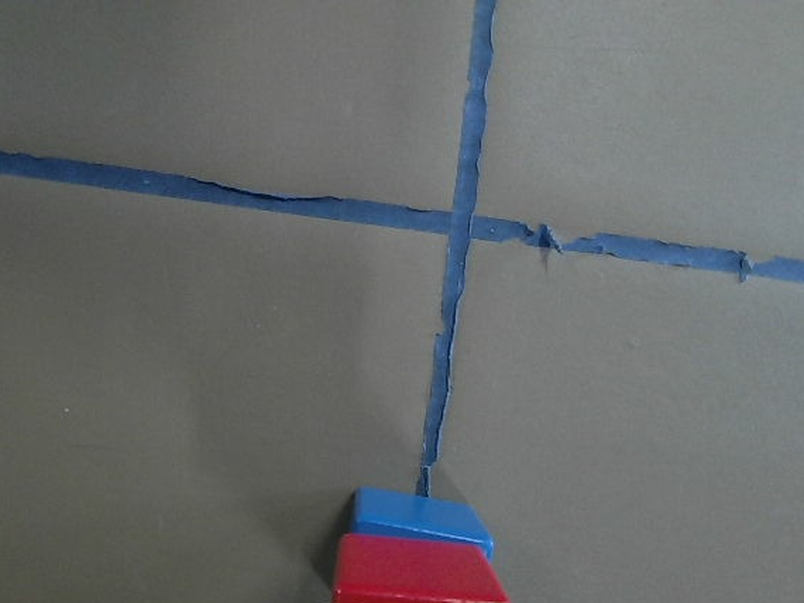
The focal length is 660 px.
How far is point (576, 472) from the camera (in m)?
0.28
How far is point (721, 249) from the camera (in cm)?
28.6
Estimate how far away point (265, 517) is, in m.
0.28
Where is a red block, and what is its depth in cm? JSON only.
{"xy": [382, 571], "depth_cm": 19.9}
